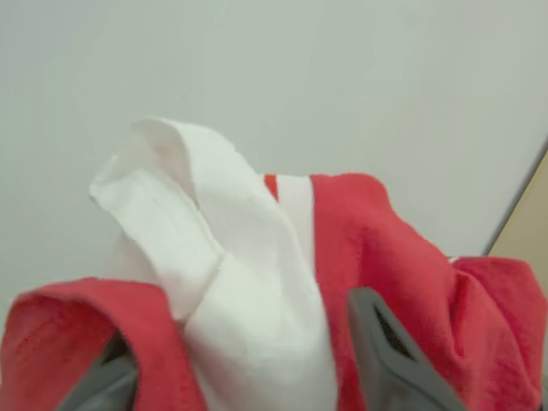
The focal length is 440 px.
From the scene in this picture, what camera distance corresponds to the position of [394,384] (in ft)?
0.251

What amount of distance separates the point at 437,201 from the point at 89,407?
1.271 metres

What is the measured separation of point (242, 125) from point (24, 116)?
0.325 metres

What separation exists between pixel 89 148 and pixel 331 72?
440mm

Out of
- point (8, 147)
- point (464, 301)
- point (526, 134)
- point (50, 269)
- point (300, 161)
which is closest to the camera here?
point (464, 301)

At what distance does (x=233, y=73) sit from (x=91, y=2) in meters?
0.223

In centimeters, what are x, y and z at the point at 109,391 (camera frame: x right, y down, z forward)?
(-2.9, 3.2, 7.2)

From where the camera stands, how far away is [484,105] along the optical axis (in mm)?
1190

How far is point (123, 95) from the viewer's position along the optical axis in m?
0.598

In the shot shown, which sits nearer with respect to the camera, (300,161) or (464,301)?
(464,301)

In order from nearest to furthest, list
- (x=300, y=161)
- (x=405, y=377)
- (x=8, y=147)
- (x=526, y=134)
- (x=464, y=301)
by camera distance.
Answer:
(x=405, y=377)
(x=464, y=301)
(x=8, y=147)
(x=300, y=161)
(x=526, y=134)

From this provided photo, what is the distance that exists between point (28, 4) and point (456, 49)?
84.8 cm

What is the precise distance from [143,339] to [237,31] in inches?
25.60

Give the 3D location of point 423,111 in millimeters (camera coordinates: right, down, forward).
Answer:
(331, -204, 1034)

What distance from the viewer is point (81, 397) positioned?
70 millimetres

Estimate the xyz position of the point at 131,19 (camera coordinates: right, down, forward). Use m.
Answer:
(-0.177, -0.230, 0.571)

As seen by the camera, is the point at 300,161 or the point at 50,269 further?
the point at 300,161

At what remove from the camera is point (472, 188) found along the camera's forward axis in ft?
4.365

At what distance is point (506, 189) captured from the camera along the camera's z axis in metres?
1.466

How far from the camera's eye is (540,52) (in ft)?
4.045

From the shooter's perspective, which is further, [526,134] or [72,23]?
[526,134]

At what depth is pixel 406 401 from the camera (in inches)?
2.87

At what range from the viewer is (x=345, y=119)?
0.884 m
